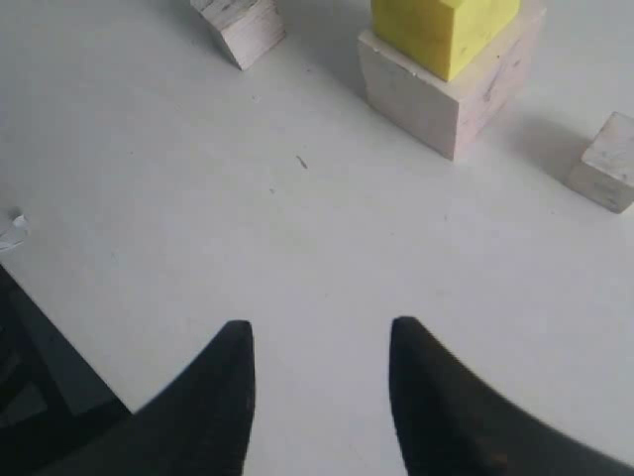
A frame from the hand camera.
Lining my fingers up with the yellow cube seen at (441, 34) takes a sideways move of 6.6 cm to the right.
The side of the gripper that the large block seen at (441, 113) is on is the right.
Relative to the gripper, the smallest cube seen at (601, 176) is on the right.
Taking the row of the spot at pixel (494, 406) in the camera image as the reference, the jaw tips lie above it.
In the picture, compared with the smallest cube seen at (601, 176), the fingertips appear lower.
